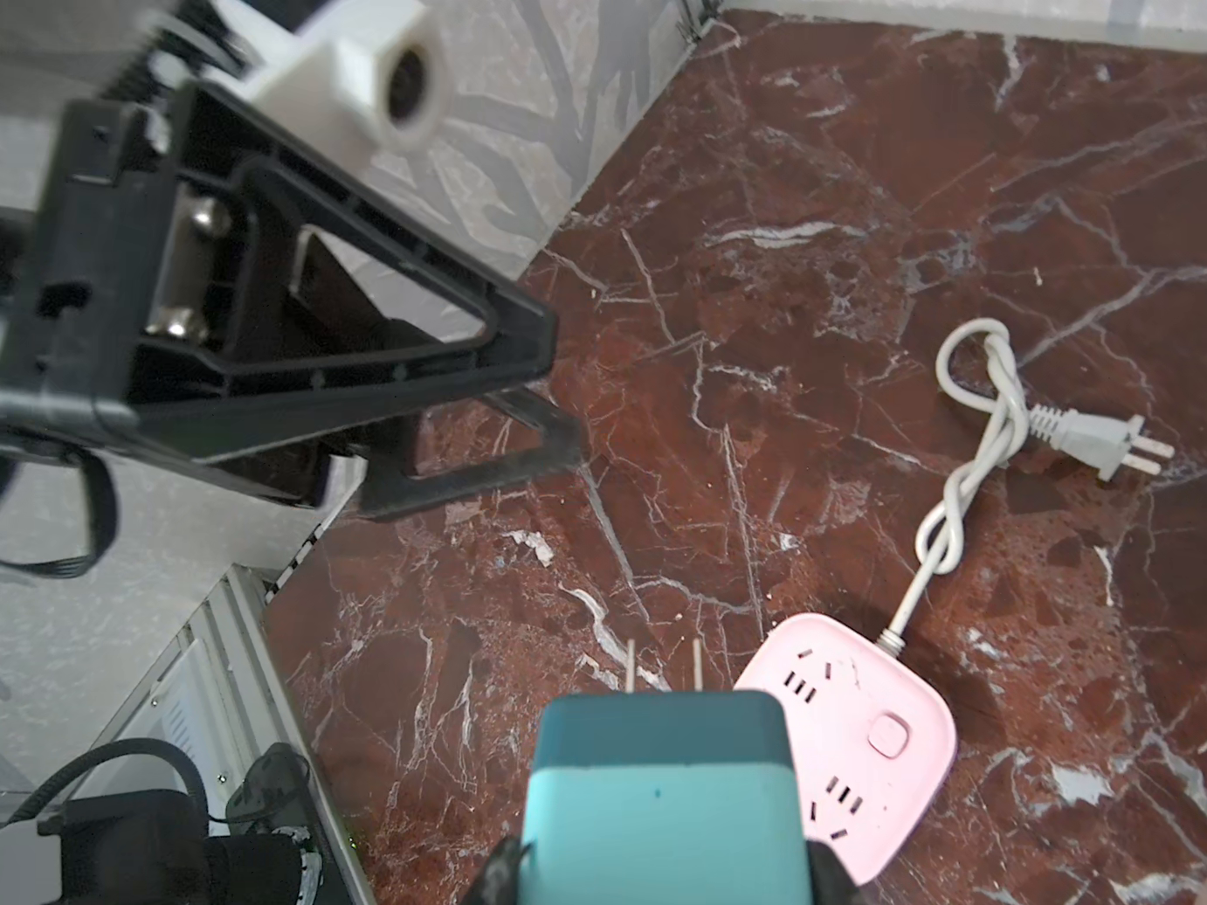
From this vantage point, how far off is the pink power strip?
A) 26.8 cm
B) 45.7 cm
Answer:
A
